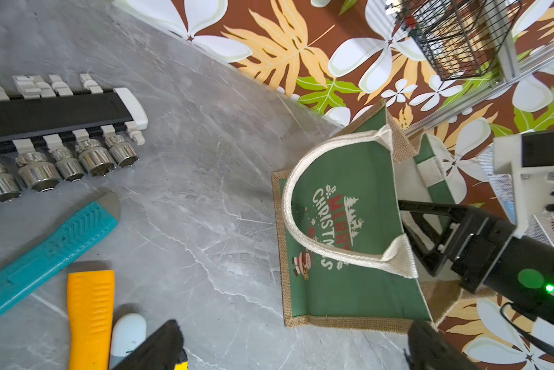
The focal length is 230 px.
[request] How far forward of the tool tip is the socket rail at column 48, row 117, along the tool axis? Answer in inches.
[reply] about 7.3in
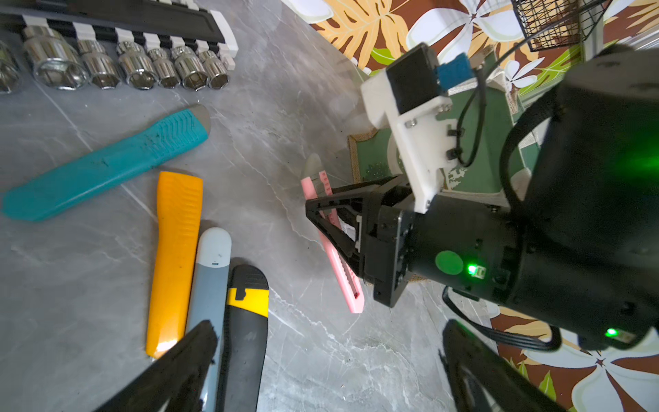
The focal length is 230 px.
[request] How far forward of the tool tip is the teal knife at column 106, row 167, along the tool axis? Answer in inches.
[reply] about 4.2in
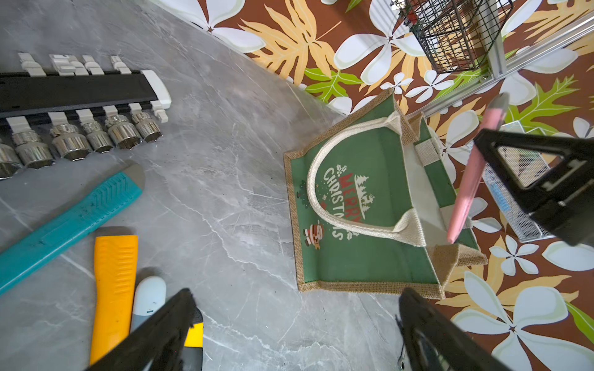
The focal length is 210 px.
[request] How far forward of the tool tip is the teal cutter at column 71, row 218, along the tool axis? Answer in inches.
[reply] about 4.0in
